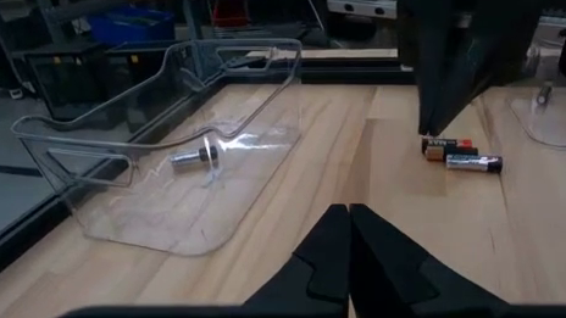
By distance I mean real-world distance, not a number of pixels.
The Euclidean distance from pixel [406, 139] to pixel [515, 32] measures 0.25 m.
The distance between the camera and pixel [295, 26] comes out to 3.23 m.
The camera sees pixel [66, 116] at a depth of 2.84 m.
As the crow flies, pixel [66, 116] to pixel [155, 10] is 1.18 m.
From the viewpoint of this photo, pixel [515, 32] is 0.19 m away.
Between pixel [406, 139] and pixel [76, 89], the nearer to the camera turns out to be pixel [406, 139].
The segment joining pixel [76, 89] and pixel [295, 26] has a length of 1.69 m.
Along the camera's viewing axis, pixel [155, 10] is 3.38 m out.
